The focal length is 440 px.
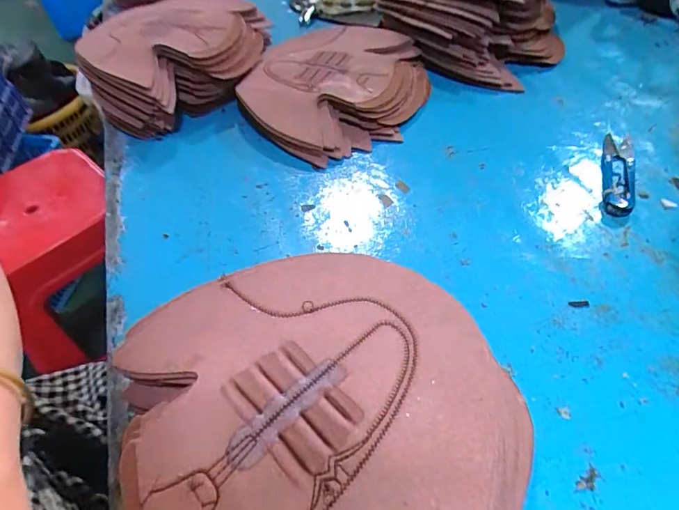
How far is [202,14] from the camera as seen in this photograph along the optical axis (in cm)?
52.4

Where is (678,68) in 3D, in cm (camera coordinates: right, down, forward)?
(36.3, -19.9, 47.1)

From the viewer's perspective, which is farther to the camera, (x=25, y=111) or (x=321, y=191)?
(x=25, y=111)

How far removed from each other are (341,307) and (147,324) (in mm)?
111

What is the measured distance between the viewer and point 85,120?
1.555 meters

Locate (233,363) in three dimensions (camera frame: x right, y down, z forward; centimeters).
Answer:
(-5.1, 5.2, 21.1)

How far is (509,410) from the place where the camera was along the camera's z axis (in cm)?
21.6

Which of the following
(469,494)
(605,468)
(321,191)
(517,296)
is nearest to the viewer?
(469,494)

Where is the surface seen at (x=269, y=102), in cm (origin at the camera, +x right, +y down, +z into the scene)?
(-7.3, -15.9, 45.8)

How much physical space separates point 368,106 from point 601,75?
0.259 m

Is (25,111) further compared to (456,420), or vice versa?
(25,111)

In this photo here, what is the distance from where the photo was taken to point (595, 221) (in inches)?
13.10

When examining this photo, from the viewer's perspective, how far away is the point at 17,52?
1.498 meters

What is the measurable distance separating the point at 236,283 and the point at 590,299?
228 mm

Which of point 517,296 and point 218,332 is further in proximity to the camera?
point 517,296

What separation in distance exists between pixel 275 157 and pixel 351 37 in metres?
0.177

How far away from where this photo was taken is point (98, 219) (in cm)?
81.4

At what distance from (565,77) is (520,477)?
427mm

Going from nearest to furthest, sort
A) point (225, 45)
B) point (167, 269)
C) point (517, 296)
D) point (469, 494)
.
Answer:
1. point (469, 494)
2. point (517, 296)
3. point (167, 269)
4. point (225, 45)

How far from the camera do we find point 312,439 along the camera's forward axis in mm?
184

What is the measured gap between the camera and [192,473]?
18.3 cm

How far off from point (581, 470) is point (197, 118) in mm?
453

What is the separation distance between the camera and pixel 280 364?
0.681 ft
